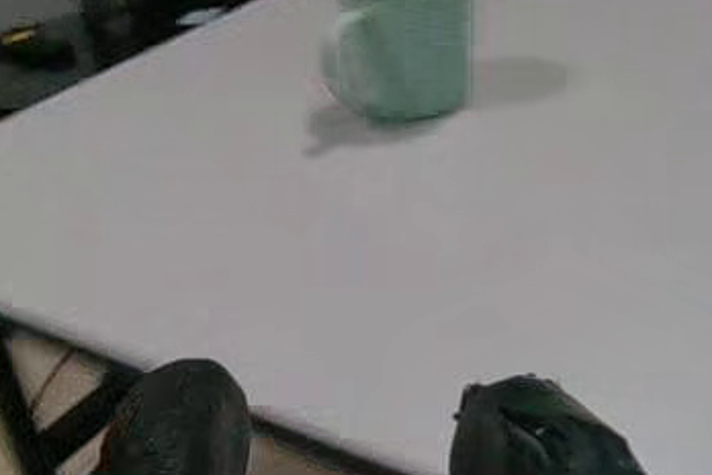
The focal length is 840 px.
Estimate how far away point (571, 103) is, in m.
0.480
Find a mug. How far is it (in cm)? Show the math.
Pixel: (402, 37)
Endpoints: (330, 39), (471, 39)
Span in the image = 471 - 330 = 141 px
Actual span ≈ 8.5 cm
Distance = focal length * actual span / span in the image = 840 * 8.5 / 141 = 50.6 cm
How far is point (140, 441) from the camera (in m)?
0.078
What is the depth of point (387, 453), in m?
0.273
